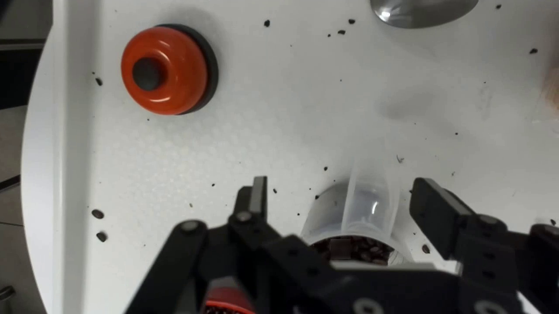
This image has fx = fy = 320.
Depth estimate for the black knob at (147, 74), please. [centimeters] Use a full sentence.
The black knob at (147, 74) lies at roughly 22.3 centimeters from the camera.
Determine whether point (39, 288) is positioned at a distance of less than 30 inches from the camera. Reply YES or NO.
YES
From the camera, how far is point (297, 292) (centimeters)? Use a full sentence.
Relative to the camera, point (297, 292) sits at a depth of 8.3 centimeters.
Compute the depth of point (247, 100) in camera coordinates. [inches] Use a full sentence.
Looking through the camera, point (247, 100) is about 10.2 inches away.
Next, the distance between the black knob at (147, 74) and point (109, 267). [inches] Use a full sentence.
The distance separating the black knob at (147, 74) and point (109, 267) is roughly 9.3 inches.
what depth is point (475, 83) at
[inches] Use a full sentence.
Seen from the camera, point (475, 83) lies at a depth of 8.8 inches.
